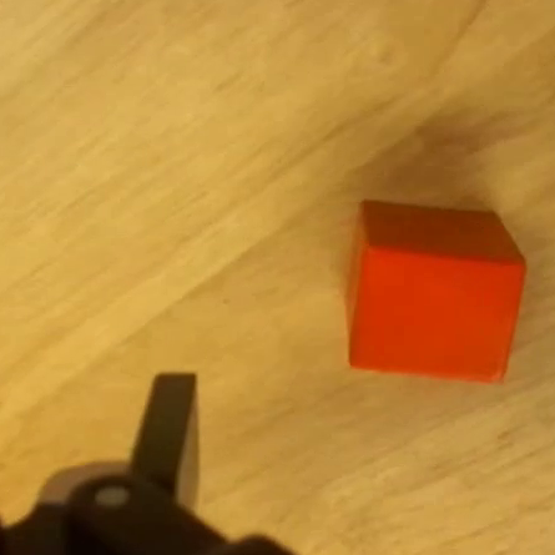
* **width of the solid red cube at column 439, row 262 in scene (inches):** 1.4
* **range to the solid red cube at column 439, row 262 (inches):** 7.3
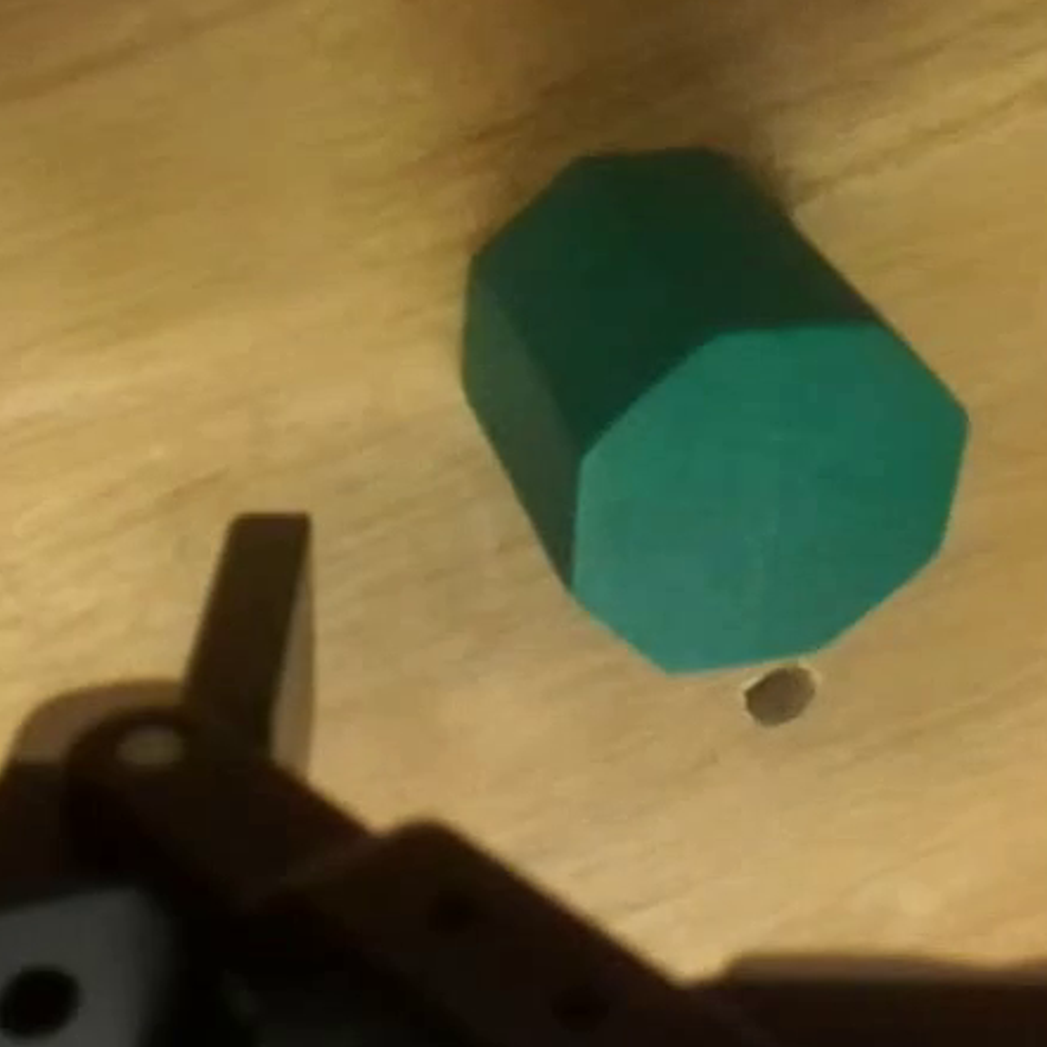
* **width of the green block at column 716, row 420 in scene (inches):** 1.4
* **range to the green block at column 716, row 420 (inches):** 5.9
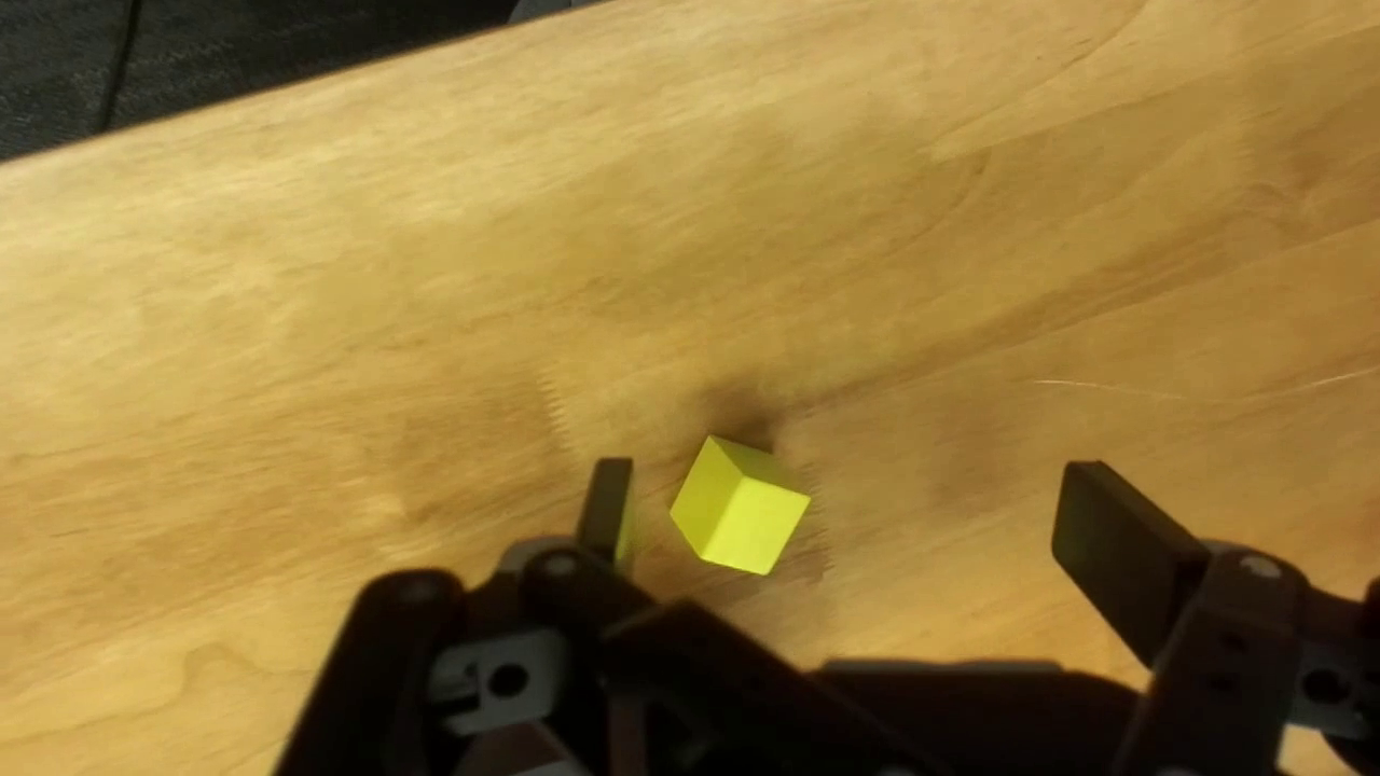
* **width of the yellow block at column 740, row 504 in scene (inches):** 1.6
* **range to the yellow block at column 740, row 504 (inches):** 10.2
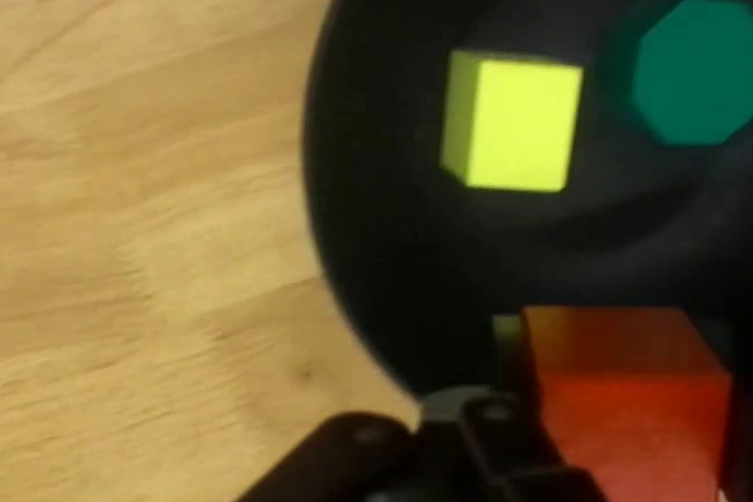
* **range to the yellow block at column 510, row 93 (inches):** 9.1
